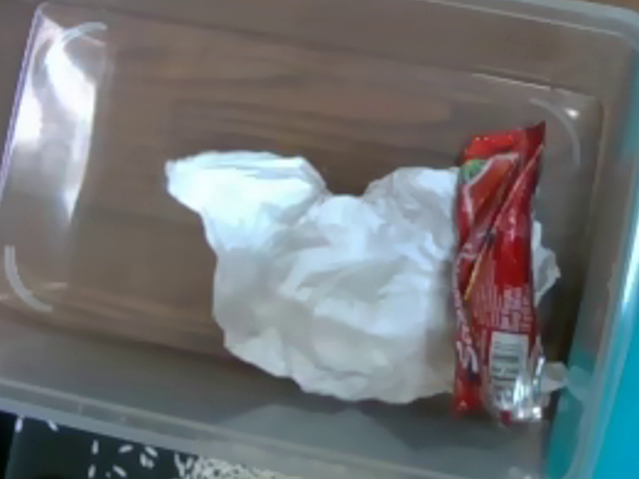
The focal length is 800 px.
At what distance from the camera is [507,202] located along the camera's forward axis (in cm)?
33.9

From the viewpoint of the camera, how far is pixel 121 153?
424 millimetres

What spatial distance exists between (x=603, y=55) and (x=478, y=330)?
0.123 m

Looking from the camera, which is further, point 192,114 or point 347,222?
point 192,114

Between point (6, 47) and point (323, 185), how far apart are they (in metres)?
0.171

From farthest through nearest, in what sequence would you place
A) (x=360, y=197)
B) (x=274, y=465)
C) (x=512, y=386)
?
(x=360, y=197)
(x=512, y=386)
(x=274, y=465)

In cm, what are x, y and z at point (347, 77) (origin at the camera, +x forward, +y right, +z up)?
(39.3, 1.5, 7.9)

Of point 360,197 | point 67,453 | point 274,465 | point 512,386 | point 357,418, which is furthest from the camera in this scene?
point 67,453

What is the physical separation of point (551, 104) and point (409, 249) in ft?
0.328

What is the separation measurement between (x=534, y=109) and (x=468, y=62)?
0.126 feet

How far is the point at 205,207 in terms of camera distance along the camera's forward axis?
1.301 feet

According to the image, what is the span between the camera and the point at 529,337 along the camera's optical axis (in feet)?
1.098

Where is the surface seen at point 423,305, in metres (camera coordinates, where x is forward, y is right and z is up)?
(0.340, 0.045, -0.028)

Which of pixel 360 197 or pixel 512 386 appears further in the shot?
pixel 360 197

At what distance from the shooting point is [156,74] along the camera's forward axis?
0.420m

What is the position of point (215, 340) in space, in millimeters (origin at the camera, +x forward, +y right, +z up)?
(408, -49, -49)

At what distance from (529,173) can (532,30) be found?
0.068 m

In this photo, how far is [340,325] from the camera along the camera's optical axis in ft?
1.150

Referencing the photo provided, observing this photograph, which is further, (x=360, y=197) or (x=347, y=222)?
(x=360, y=197)

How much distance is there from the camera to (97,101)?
428 millimetres

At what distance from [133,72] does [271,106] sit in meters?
0.073

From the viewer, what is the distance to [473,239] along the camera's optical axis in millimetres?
336

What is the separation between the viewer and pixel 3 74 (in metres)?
0.425
